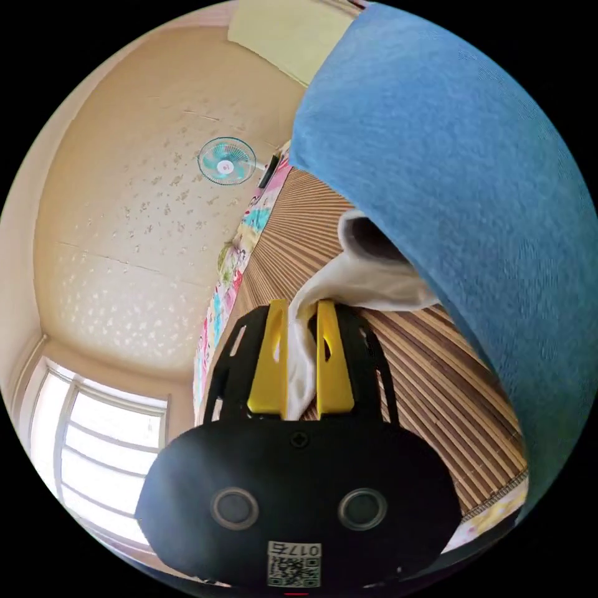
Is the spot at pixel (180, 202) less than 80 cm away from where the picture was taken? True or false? False.
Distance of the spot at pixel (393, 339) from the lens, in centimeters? Somewhere near 18.5 cm.
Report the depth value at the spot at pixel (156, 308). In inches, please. 55.8 in.
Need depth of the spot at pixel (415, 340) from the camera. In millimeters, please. Approximately 163 mm.
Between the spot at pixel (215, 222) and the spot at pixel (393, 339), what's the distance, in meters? Around 1.584 m.
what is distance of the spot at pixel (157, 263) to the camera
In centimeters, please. 125.1 cm from the camera.
